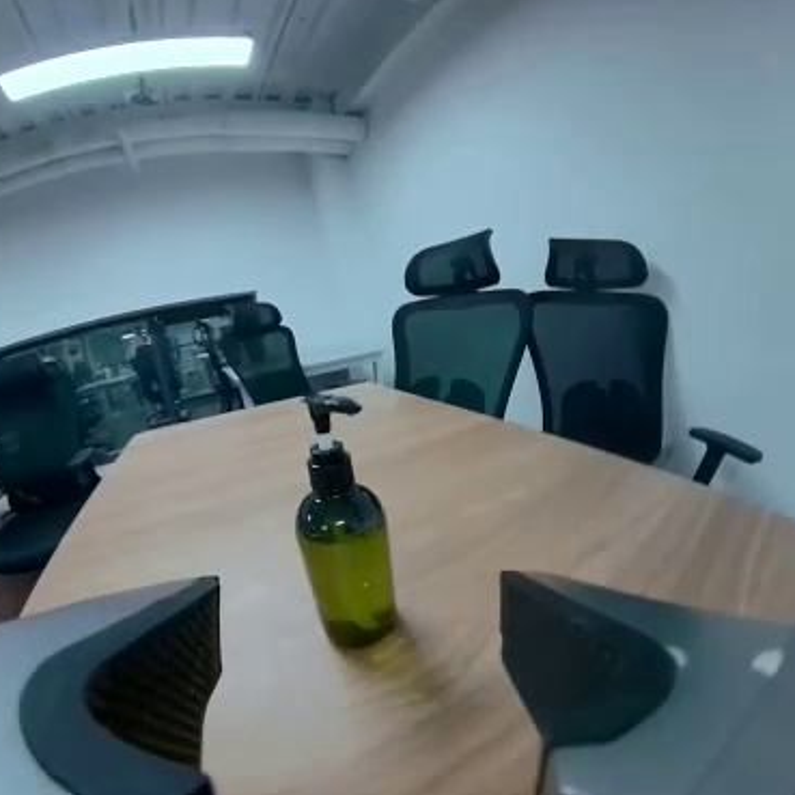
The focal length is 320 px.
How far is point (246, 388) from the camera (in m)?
1.408
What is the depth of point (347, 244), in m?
2.273
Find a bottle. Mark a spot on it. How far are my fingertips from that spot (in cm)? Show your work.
Where the fingertips would meet: pixel (400, 577), depth ≈ 11.0 cm
Bottle: pixel (345, 554), depth ≈ 16.2 cm
Forward = object depth - fingertip depth = 16.2 - 11.0 = 5.2 cm
Right of the fingertips ≈ -2.5 cm
Down from the fingertips ≈ 1.3 cm
Distance = √(forward² + right² + down²) = √(5.2² + (-2.5)² + 1.3²) = 5.9 cm
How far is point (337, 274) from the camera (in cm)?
245.8
